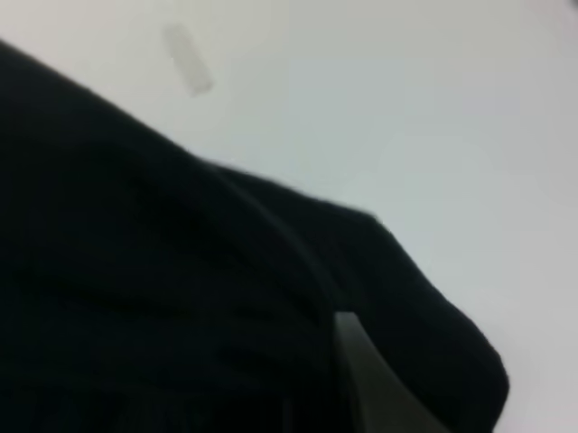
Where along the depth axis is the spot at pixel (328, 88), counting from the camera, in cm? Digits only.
28.1
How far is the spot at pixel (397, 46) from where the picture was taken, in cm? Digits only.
29.5
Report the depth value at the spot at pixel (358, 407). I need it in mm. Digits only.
91
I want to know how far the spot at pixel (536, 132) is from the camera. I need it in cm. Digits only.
33.6
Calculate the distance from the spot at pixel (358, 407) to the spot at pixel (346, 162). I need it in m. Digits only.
0.207
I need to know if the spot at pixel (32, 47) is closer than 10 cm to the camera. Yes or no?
No
